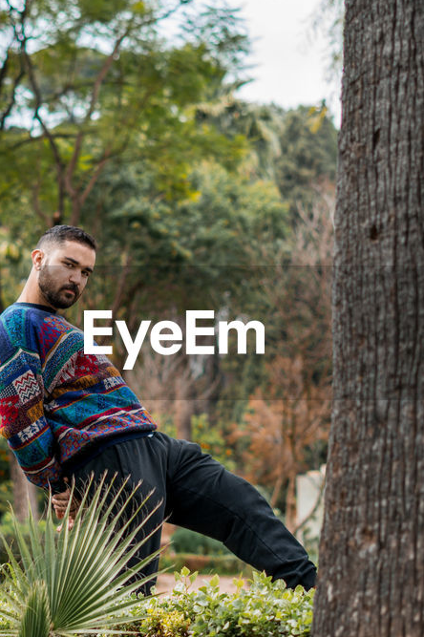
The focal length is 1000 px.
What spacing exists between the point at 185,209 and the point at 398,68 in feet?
63.5

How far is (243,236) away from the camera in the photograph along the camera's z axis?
22374mm

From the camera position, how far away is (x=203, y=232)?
2188 centimetres

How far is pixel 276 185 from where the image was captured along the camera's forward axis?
2911cm

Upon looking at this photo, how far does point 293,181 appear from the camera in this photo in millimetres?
32461

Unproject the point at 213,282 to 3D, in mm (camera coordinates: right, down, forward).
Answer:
(26, -821, 22639)

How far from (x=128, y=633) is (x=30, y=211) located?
14640mm

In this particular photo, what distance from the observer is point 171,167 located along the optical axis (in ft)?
45.9

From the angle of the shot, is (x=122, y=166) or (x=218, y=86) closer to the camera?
(x=218, y=86)

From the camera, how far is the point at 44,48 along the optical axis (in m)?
12.7

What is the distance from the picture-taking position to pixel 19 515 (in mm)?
8775

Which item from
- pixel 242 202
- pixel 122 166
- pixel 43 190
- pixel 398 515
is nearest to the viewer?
pixel 398 515

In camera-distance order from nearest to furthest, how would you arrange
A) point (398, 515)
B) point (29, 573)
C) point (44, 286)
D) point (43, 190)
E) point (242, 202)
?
1. point (398, 515)
2. point (29, 573)
3. point (44, 286)
4. point (43, 190)
5. point (242, 202)

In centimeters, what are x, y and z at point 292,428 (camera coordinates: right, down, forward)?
(106, 145, 1322)

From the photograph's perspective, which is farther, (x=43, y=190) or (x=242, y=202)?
(x=242, y=202)

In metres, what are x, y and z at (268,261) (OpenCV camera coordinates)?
(1.00, -1.01, 17.75)

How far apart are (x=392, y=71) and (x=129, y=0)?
10213mm

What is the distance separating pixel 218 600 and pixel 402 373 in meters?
1.55

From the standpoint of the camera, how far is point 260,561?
4.39 metres

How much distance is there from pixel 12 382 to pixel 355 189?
2105 millimetres

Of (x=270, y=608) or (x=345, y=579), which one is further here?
(x=270, y=608)

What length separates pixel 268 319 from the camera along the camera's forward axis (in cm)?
1703

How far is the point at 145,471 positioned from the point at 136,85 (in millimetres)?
9673
